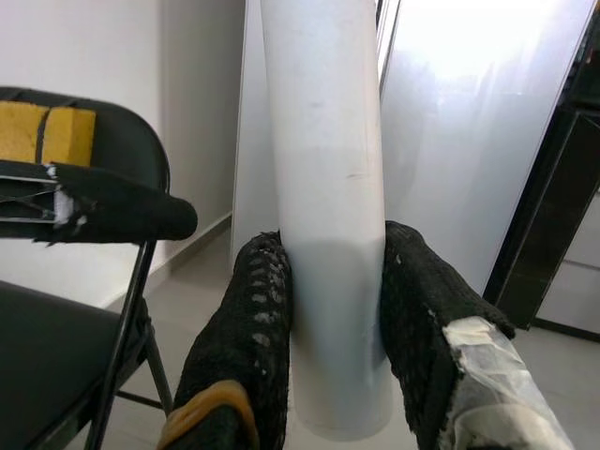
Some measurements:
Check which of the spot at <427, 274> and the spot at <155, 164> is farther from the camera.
The spot at <155, 164>.
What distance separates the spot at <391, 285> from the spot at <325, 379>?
~28 millimetres.
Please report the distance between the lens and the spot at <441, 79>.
~974 millimetres.
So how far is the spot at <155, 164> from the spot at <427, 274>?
~550 millimetres.
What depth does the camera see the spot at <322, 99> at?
~77 millimetres.
